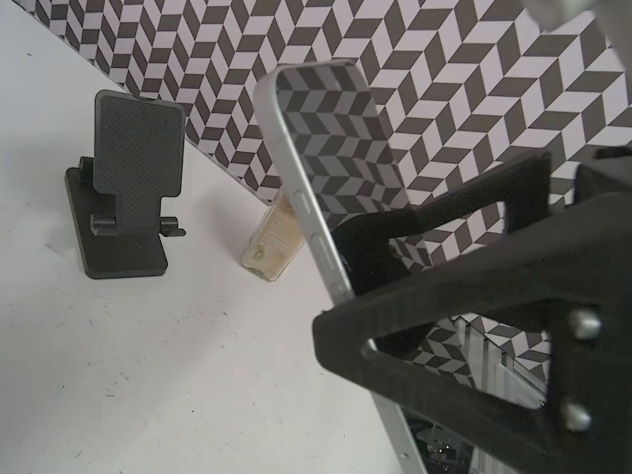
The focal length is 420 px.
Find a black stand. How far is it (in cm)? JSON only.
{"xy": [119, 184], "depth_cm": 33.0}
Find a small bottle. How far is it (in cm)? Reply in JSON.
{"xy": [277, 239], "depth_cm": 40.7}
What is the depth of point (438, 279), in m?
0.103
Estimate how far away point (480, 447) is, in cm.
11.2
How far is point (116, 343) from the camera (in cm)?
33.3
